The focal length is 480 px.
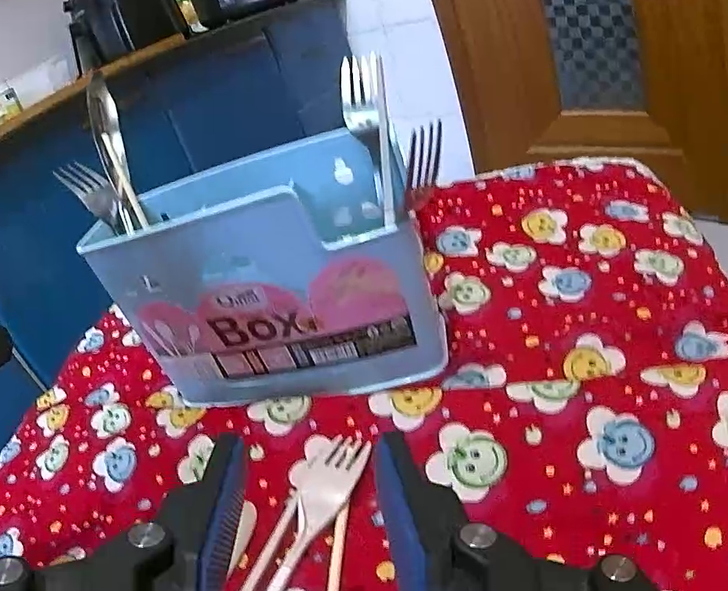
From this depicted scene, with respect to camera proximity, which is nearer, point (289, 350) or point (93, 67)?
point (289, 350)

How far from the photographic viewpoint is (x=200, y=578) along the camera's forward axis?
0.067 metres

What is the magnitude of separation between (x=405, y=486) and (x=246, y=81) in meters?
1.035

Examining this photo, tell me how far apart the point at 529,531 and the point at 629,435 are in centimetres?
6.7

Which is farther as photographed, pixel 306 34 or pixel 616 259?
pixel 306 34

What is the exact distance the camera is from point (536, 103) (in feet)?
4.023

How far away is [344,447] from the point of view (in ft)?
0.798

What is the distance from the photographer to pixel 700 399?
0.196 meters

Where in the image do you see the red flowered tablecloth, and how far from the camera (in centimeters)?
(660, 407), 20.2 centimeters

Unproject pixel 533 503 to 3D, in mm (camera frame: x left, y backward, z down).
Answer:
(-78, -192, 91)

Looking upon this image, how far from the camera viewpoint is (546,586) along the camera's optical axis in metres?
0.069

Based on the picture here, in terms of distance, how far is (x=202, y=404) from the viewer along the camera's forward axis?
319 millimetres

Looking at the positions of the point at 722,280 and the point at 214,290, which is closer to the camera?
the point at 214,290

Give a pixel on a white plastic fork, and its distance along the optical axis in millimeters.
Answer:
[319,502], 218 millimeters

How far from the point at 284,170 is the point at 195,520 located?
0.226 m

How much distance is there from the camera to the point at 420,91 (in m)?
1.375

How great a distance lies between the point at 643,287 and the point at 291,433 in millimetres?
245

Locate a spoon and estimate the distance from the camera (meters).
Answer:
(107,141), 0.278 meters

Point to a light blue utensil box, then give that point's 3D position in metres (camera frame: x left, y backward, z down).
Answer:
(284,290), at (0.041, -0.245, -0.003)

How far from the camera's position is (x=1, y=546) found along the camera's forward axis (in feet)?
0.754

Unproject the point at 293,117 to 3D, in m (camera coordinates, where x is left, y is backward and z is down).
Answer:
(0.165, -1.111, -0.438)
